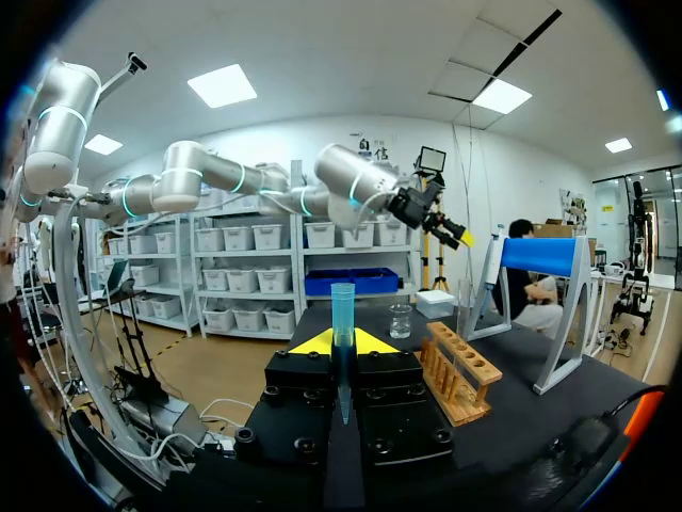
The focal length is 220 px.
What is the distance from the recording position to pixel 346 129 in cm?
252.4

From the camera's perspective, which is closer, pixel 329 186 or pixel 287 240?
pixel 329 186

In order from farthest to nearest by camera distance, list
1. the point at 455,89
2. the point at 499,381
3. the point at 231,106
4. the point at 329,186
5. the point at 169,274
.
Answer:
the point at 169,274, the point at 231,106, the point at 455,89, the point at 329,186, the point at 499,381

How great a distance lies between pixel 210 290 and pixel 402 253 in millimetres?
2208

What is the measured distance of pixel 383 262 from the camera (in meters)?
2.579

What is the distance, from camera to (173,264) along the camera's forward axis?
2.439m

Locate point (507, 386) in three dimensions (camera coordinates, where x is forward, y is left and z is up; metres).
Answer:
(0.272, -0.298, -0.252)

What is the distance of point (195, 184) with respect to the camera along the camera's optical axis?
0.472 m

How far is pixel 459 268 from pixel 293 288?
1989 mm

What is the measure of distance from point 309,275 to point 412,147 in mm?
1979

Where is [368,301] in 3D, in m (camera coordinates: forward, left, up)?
(2.273, -0.235, -0.538)

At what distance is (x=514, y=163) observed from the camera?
257.4 centimetres

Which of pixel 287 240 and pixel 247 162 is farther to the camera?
pixel 247 162

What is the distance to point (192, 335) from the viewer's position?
205.4 centimetres

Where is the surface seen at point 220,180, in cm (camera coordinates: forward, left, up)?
(56.0, 36.4, 19.8)

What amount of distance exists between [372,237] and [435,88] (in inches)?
70.26

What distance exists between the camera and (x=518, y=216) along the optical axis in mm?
2587

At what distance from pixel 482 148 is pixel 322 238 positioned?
2.604 m

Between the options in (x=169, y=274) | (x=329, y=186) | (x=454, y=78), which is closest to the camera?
(x=329, y=186)

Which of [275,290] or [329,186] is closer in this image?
[329,186]

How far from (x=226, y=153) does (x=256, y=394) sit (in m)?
2.784

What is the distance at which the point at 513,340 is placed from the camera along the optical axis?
43.1 centimetres

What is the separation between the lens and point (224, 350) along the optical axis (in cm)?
184.2
